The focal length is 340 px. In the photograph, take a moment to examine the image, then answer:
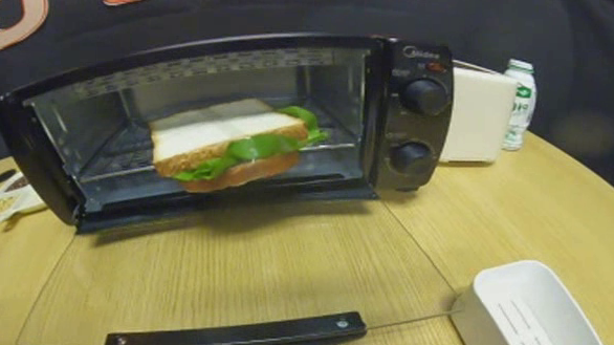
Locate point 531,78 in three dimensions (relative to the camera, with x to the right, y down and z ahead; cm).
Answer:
(33.4, -19.0, 42.0)

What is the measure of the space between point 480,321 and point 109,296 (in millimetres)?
272

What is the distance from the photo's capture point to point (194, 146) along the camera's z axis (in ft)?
0.756

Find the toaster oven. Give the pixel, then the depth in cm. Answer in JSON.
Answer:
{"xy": [222, 123], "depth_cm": 27.1}

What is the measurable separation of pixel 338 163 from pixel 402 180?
6.2cm

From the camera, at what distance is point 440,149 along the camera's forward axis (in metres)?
0.289

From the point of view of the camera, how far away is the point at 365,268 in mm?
255

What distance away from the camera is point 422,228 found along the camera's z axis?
0.302 metres

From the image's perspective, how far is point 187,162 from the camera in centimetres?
22.1

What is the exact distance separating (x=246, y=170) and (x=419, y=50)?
16.2 centimetres

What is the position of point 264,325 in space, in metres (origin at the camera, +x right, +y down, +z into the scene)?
(-0.022, 0.094, 0.167)

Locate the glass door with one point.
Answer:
(233, 271)

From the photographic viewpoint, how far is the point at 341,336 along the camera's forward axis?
0.525 feet

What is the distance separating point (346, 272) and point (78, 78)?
276mm

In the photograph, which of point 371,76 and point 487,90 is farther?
point 487,90

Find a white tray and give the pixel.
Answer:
(541, 337)

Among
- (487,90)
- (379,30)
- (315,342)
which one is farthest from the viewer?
(379,30)

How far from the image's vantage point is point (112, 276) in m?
0.245

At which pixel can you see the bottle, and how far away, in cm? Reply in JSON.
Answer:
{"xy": [522, 103], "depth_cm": 43.6}

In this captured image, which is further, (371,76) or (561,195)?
(561,195)

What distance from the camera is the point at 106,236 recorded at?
0.975 ft
